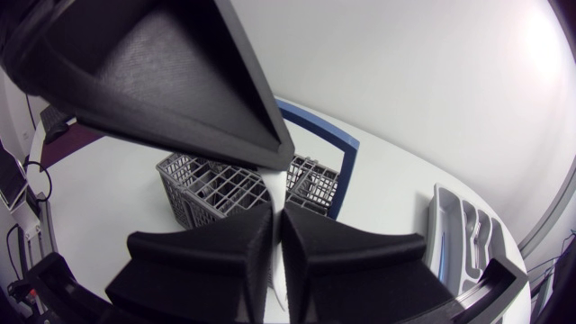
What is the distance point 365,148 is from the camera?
58.5 centimetres

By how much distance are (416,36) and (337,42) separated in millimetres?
278

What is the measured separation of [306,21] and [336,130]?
0.651 meters

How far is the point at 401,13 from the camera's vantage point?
1.462ft

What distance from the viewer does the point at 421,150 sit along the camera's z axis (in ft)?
1.966

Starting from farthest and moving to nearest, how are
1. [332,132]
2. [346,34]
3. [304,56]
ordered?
1. [304,56]
2. [346,34]
3. [332,132]

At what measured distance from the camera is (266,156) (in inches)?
2.77

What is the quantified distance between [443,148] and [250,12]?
93.2 centimetres

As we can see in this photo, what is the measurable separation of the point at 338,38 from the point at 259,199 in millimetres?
629

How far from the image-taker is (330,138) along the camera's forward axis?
0.558 feet

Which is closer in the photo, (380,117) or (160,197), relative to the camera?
(160,197)

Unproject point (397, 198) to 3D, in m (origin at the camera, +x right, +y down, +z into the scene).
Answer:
(0.276, 0.110, 0.416)

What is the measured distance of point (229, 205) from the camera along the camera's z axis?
214 millimetres

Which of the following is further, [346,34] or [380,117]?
[380,117]

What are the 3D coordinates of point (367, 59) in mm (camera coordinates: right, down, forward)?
(292, -305, 587)

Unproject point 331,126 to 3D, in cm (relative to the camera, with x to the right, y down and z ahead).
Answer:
(4.6, -2.2, 17.7)

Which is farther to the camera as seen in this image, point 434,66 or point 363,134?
point 363,134

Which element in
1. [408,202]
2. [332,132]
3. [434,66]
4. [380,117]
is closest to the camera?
[332,132]

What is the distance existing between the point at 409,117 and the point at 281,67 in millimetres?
525

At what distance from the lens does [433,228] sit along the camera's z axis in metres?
0.294

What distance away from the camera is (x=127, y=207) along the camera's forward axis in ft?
0.957

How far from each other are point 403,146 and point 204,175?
667mm

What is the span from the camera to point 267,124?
0.068m
